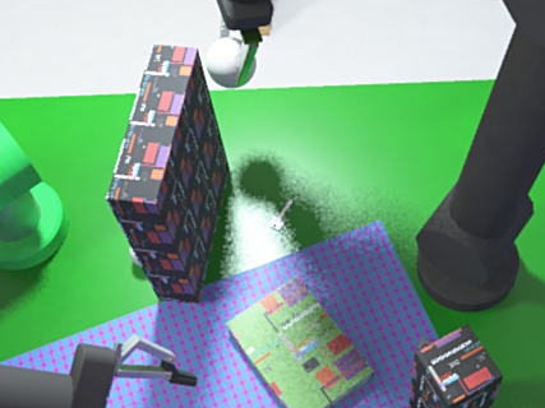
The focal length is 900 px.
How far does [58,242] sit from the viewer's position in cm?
129.1

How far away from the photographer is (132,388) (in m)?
1.18

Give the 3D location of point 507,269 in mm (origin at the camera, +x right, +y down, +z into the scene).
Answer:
(310, 86, 1176)

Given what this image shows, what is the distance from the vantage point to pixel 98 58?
2.26 meters

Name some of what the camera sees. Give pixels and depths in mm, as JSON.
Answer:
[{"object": "box", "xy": [453, 389], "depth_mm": 927}, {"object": "ball", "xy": [226, 63], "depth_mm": 1175}]

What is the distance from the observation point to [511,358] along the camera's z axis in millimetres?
1150

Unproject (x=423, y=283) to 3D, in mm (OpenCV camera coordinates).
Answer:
(201, 107, 1198)

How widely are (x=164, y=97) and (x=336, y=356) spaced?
0.39 meters

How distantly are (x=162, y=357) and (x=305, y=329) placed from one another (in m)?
0.38

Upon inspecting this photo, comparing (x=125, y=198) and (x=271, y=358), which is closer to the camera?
(x=125, y=198)

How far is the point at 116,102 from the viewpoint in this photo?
4.664ft

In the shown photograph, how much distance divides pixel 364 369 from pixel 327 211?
0.25m

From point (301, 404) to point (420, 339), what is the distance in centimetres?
17.9

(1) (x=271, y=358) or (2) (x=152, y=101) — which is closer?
(2) (x=152, y=101)

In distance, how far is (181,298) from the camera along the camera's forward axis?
1.23 m

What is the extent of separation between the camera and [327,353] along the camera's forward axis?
1.16m

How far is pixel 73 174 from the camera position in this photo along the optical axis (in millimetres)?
1363
